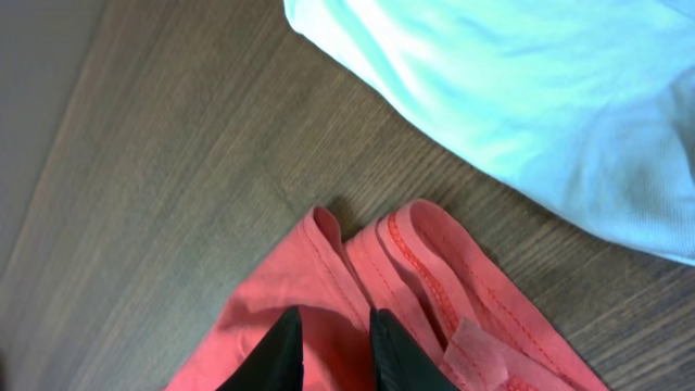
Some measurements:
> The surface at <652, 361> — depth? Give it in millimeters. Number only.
115
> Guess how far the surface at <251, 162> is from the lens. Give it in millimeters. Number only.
223
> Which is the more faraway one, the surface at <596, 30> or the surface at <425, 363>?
surface at <596, 30>
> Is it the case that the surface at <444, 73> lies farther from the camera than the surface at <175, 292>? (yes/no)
No.
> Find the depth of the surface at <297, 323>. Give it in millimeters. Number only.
82
